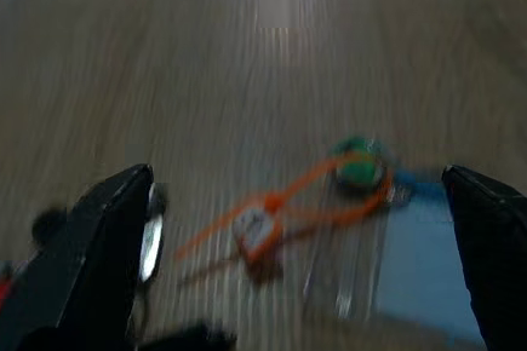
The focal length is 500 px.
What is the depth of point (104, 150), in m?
0.21
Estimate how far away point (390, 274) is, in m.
0.17
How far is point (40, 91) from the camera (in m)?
0.23
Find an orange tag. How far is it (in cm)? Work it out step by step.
Pixel: (256, 230)
Opposite edges: (239, 214), (269, 251)
Span in pixels = √((269 − 239)² + (251 − 214)²) = 48 px
Actual span ≈ 1.6 cm
Depth = focal length × actual span ÷ span in pixels = 500 × 1.6 ÷ 48 = 16.7 cm
